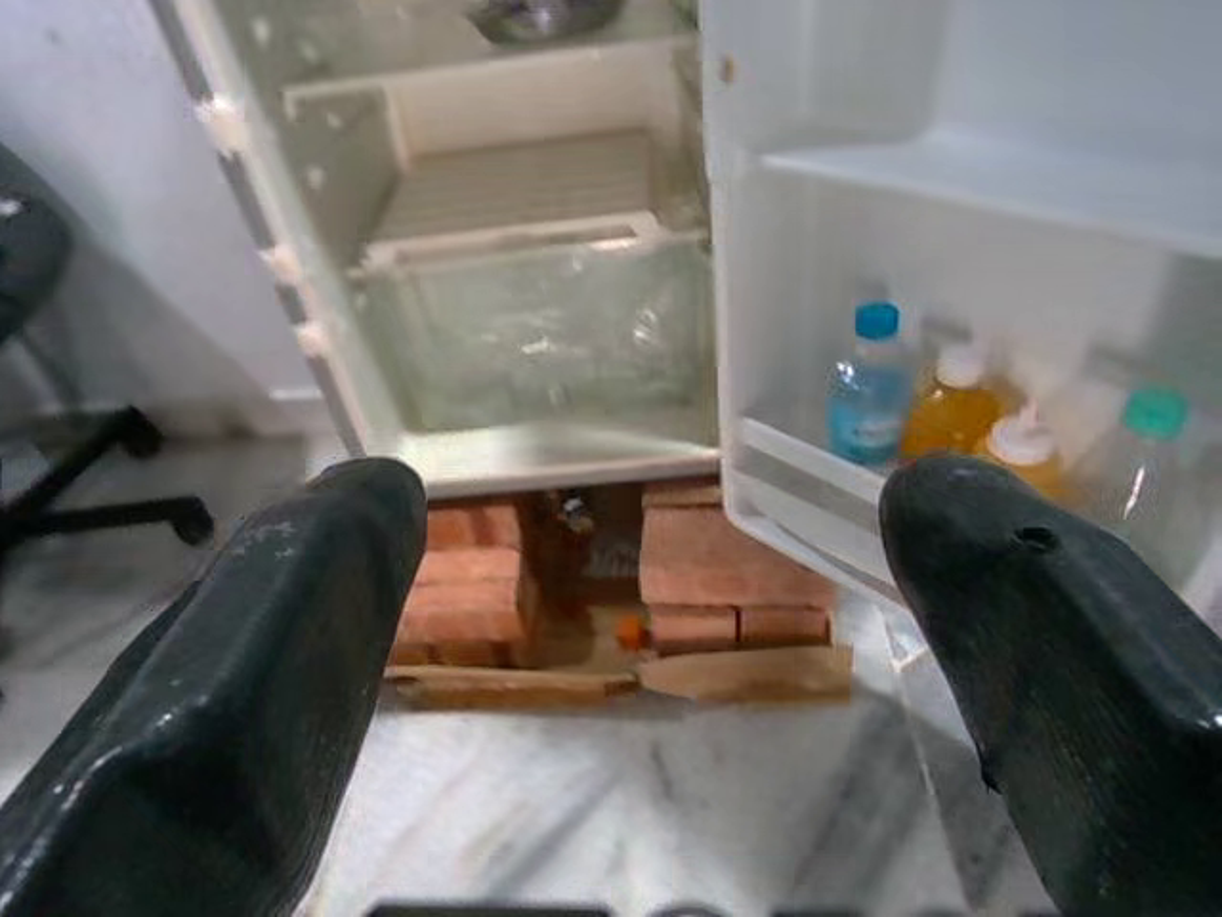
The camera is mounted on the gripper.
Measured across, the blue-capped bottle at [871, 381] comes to 0.056 metres.
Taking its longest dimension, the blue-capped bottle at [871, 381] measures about 0.123 metres.
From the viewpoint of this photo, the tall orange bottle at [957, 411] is 0.531 metres away.
